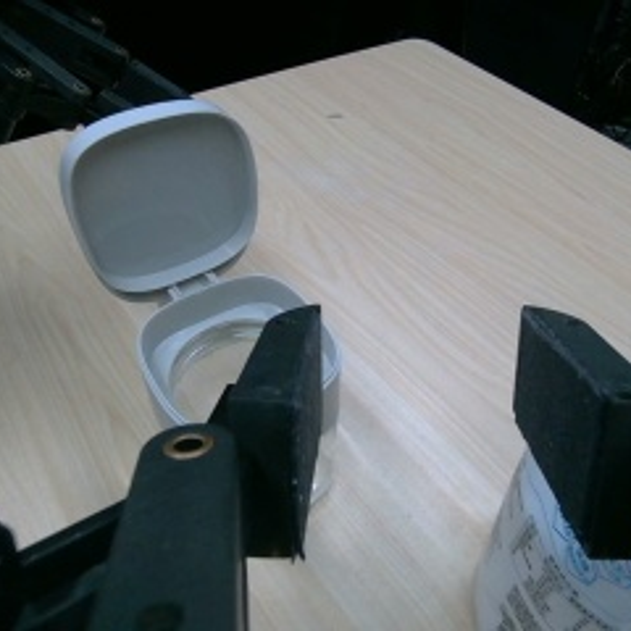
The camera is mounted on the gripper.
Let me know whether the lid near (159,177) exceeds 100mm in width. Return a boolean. false
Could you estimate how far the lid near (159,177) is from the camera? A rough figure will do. Estimated at 22cm.
